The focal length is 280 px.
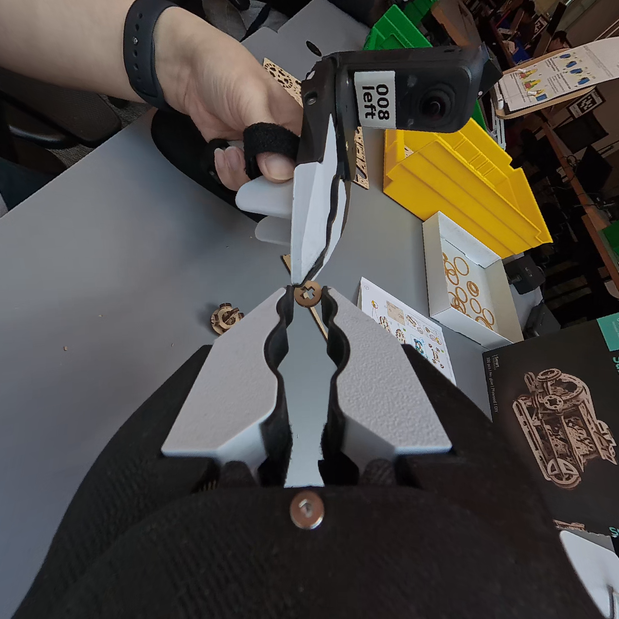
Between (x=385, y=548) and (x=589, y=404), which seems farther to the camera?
(x=589, y=404)

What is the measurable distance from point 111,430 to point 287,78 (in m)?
0.496

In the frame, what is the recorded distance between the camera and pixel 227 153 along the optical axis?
0.201 m

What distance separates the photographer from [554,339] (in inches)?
13.17

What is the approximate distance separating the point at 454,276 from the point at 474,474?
1.493ft

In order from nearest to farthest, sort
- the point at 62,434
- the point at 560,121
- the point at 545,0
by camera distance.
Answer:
the point at 62,434
the point at 560,121
the point at 545,0

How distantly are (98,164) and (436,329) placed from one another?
0.389m

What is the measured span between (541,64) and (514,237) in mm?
967

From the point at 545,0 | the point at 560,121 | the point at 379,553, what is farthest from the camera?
the point at 545,0

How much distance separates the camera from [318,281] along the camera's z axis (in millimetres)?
298

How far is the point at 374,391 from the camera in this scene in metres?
0.077

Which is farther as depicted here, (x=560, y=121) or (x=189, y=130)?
(x=560, y=121)

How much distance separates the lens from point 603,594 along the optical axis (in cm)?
32.7

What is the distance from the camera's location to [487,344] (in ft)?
1.352

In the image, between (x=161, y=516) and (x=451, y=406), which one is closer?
(x=161, y=516)

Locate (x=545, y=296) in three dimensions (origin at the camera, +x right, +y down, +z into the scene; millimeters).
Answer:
(2222, -126, 2631)

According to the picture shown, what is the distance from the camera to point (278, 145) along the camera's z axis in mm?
163

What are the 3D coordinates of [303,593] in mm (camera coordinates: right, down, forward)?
(-1, 41, 41)

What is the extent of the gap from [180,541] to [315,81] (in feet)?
0.664

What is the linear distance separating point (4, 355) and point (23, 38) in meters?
0.233

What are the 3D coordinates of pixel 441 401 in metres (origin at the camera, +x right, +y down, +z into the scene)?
(0.035, 0.024, 0.074)

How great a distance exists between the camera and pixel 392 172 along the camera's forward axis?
41.0 centimetres

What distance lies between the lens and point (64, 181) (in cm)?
20.8
